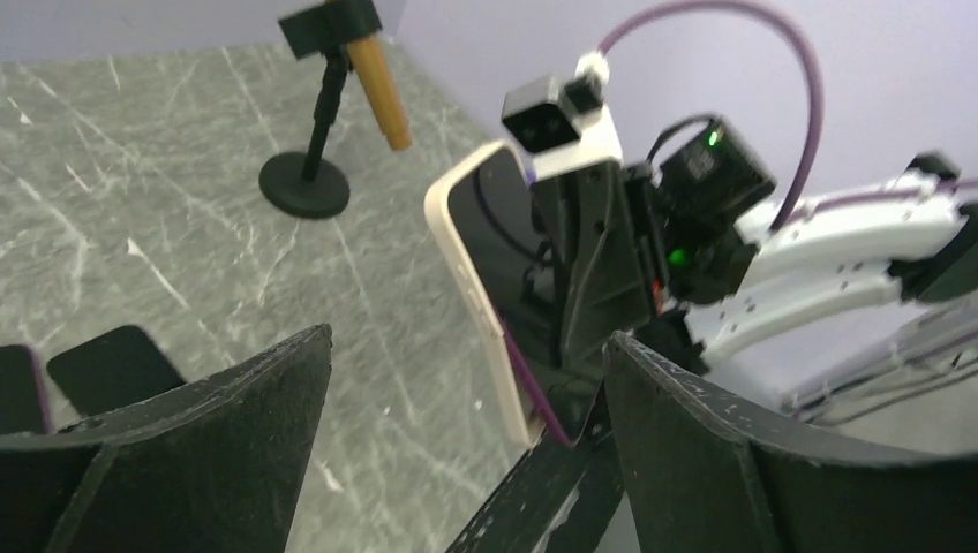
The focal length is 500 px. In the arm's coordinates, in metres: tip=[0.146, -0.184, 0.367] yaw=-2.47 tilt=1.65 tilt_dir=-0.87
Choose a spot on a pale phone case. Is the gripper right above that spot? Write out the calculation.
Pale phone case: pixel (524, 425)
Where the gripper would land: below the image
Offset right in the image: about 0.071 m
Offset up in the image: about 0.028 m
Image right, in the arm's axes = (cos(yaw), sin(yaw)) = (cos(-2.47), sin(-2.47)) = (-0.783, -0.622)
Image up, in the arm's axes = (-sin(yaw), cos(yaw)) = (0.622, -0.783)
Move = offset right * image right + offset up * image up = 0.071 * (-0.783, -0.622) + 0.028 * (0.622, -0.783) = (-0.038, -0.066) m
Goal = tip + move = (0.146, -0.184) + (-0.038, -0.066) = (0.108, -0.250) m
Distance to move = sqrt((-0.038)^2 + (-0.066)^2) = 0.076 m
Lined up (within 0.02 m)? 0.076 >= 0.02, so no
